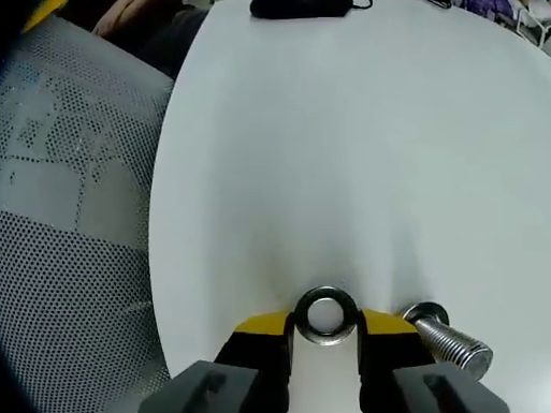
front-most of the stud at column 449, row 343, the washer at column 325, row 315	stud
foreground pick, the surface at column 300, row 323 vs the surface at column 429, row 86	surface at column 300, row 323
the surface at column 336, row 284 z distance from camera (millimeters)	123
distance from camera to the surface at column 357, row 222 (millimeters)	129
